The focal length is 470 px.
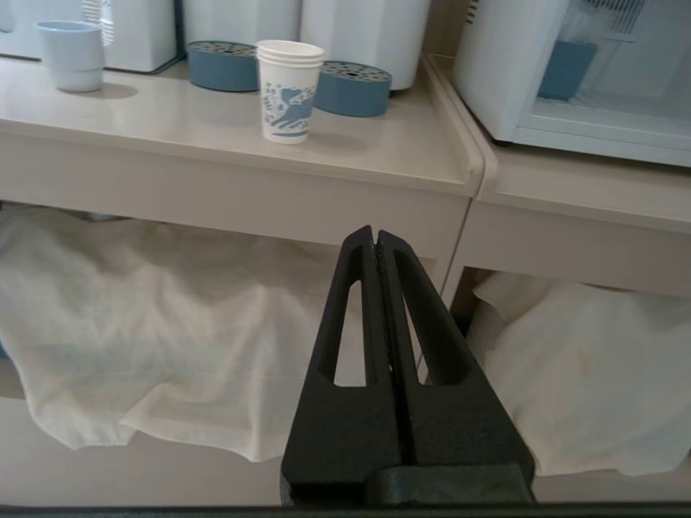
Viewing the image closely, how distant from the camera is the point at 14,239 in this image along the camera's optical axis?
80.9cm

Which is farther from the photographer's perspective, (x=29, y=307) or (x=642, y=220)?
(x=29, y=307)

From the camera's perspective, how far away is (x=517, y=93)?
585 mm

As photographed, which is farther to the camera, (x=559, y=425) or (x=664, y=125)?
(x=559, y=425)

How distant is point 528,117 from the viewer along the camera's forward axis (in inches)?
23.79

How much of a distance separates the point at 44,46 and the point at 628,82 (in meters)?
0.862

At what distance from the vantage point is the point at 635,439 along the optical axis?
0.811 meters

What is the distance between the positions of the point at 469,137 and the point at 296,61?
0.218 metres

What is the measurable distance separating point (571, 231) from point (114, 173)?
523mm

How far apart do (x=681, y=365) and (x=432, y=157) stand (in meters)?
0.562

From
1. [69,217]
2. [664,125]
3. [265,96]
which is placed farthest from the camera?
[69,217]

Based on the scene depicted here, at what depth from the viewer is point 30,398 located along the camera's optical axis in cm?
75.6

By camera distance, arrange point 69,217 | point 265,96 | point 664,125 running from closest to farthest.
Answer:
point 265,96 → point 664,125 → point 69,217

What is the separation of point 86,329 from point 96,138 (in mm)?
411

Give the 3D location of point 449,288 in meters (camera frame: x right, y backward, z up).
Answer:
(0.131, -0.601, -0.037)

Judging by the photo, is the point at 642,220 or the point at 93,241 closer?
the point at 642,220

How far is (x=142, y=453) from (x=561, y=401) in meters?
0.736

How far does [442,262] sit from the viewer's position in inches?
22.97

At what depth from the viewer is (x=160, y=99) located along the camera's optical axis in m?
0.623

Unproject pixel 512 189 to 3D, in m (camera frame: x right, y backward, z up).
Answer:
(0.185, -0.527, 0.077)

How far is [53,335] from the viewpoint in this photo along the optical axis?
2.574ft

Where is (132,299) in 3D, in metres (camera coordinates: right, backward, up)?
(-0.353, -0.772, -0.067)

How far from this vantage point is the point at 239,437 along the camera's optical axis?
0.778 metres
